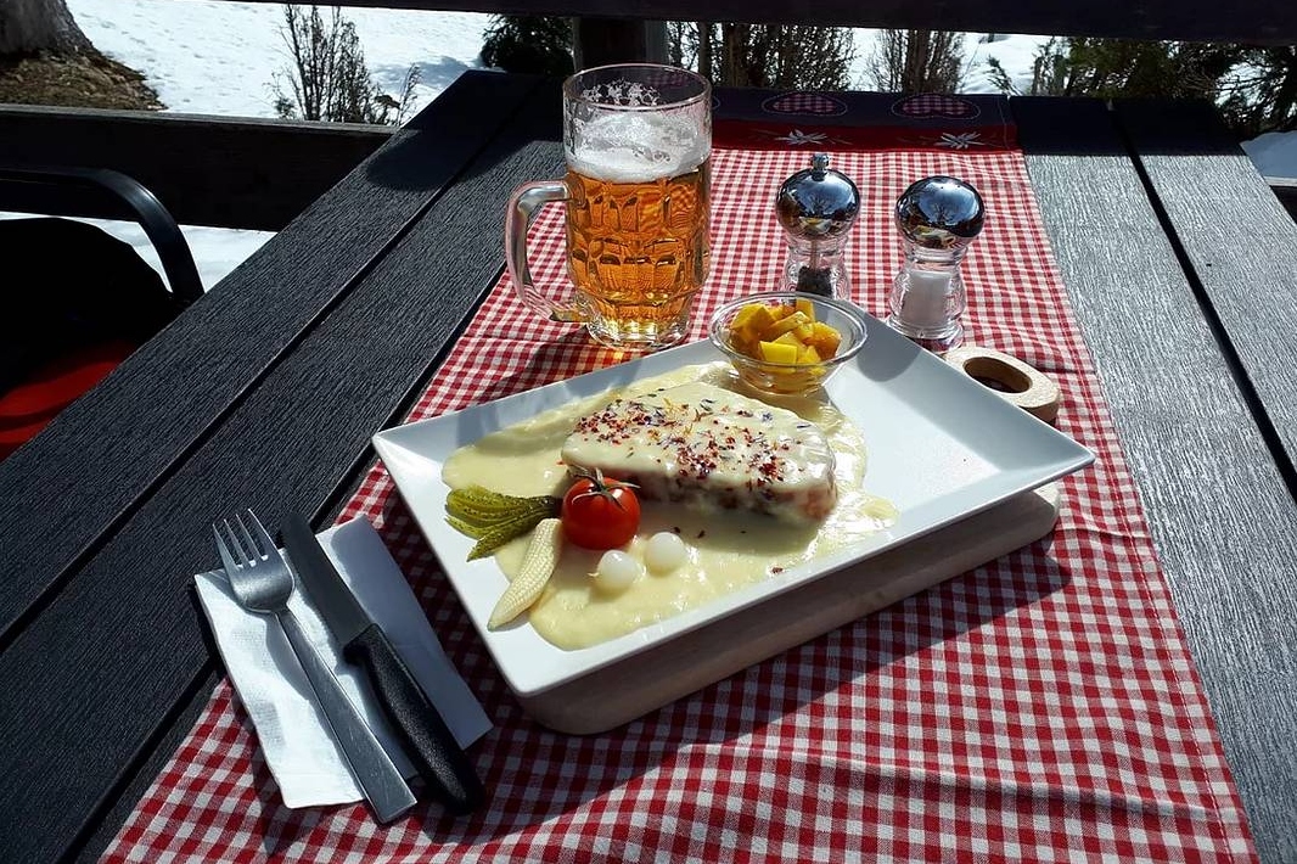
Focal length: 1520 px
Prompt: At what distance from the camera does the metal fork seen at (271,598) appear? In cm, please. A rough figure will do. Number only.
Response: 68

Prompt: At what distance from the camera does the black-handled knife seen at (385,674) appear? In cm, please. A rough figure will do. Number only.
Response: 63

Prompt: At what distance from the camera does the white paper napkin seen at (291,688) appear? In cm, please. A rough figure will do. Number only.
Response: 64

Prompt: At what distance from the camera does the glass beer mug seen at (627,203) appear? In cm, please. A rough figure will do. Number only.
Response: 88

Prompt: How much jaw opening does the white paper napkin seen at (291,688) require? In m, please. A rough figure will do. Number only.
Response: 0.10

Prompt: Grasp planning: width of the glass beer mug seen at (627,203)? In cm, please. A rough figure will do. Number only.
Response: 12

